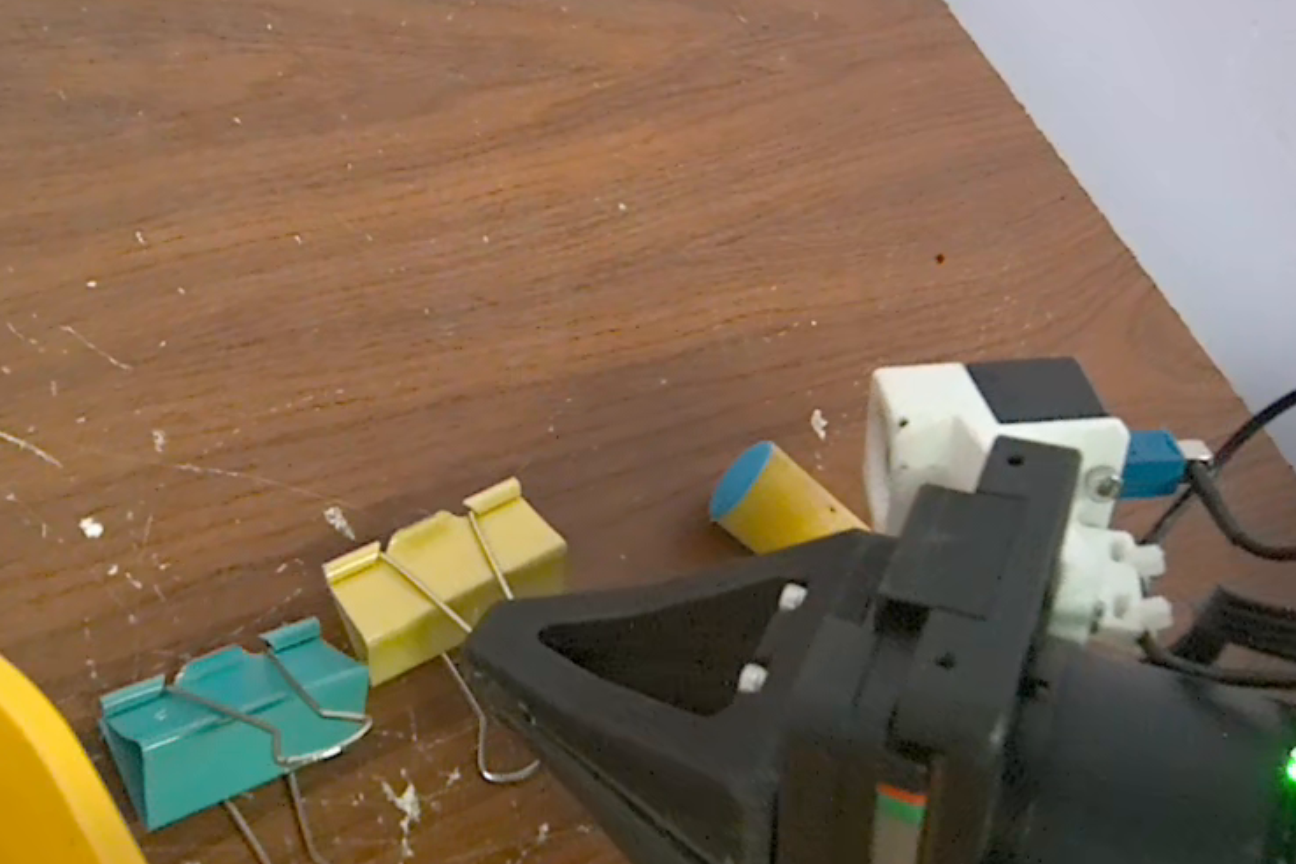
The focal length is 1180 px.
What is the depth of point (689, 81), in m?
0.43
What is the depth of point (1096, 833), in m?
0.16
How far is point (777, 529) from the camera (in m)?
0.32
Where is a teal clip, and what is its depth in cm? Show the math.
Location: (220, 727)
Edges: (213, 653), (266, 784)
Size in the image = √((266 − 213)² + (784 − 653)²) = 141 px
True size ≈ 2.8 cm
Depth = focal length × true size / size in the image = 1180 × 2.8 / 141 = 23.4 cm
